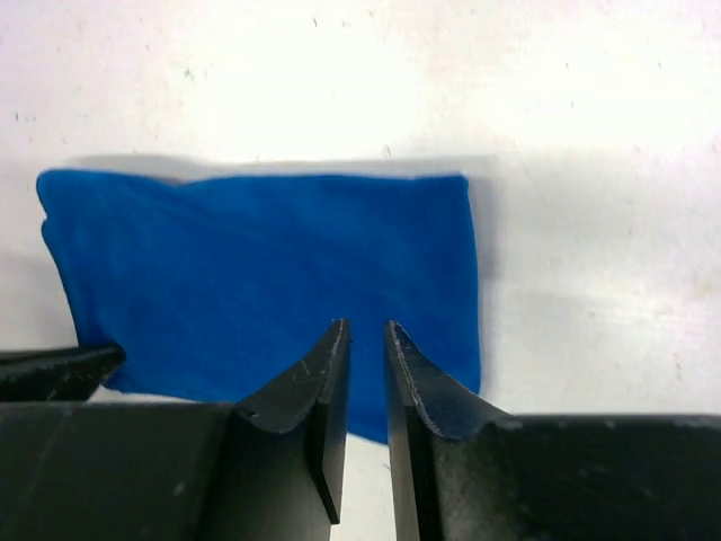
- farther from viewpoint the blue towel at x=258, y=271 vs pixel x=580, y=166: The blue towel at x=258, y=271
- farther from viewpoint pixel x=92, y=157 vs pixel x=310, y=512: Pixel x=92, y=157
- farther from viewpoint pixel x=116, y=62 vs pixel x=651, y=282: Pixel x=116, y=62
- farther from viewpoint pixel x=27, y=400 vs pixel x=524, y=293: Pixel x=27, y=400
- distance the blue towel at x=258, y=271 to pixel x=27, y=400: 7 in
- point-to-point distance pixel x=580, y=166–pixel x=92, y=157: 12 in
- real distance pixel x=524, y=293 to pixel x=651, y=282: 2 in
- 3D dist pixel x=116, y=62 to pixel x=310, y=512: 12 in
